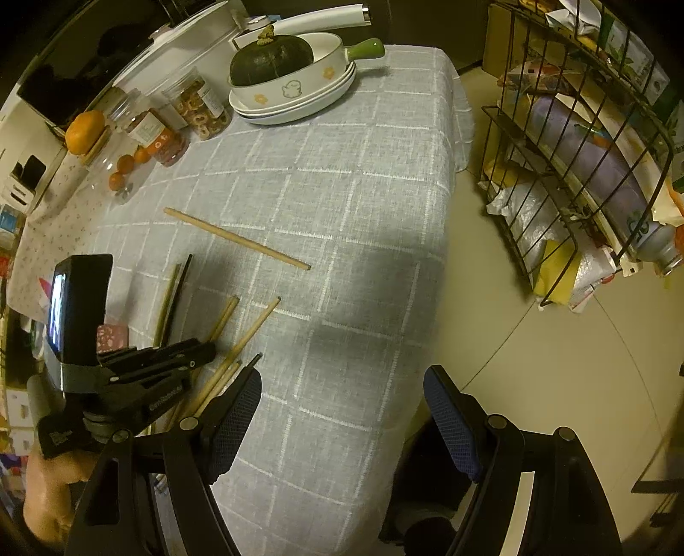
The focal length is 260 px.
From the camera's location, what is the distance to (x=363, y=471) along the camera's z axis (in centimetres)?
17.7

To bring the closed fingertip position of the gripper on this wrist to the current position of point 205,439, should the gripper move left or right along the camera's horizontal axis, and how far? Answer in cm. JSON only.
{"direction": "left", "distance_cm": 4.4}

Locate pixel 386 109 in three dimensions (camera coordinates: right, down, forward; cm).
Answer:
(4.9, -22.2, 24.4)

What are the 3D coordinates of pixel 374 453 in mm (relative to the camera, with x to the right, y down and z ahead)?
(24, 118, 180)

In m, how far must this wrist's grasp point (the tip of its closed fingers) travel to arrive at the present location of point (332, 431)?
0.090

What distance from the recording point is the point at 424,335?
0.651 ft

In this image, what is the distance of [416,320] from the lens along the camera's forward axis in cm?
19.7

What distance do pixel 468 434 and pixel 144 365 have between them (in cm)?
23.4

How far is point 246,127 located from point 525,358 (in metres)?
0.590

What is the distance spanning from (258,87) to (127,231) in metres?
0.295

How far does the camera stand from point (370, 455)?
0.180 m

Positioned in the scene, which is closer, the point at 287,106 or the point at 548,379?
the point at 287,106

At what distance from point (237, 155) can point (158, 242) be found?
15.2 cm

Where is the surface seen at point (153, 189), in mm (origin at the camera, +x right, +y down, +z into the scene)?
(-299, -175, 307)

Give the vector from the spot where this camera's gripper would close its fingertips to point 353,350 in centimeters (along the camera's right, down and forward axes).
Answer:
(0.6, 0.1, 7.2)

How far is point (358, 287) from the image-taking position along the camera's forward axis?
0.691ft

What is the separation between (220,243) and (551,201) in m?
0.434

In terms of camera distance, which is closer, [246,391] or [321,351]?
[246,391]

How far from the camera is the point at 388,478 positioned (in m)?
0.194

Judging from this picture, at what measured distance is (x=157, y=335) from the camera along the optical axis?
24.1cm

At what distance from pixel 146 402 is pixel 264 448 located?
0.401 ft

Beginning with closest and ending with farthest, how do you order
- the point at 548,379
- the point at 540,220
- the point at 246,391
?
the point at 246,391
the point at 540,220
the point at 548,379

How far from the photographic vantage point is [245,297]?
230mm

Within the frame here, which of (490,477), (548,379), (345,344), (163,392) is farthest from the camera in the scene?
(548,379)

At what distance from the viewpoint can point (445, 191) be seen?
215 mm

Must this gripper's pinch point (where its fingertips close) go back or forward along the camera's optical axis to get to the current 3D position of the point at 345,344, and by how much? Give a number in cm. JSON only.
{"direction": "forward", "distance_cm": 7.4}

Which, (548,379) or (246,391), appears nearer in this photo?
(246,391)
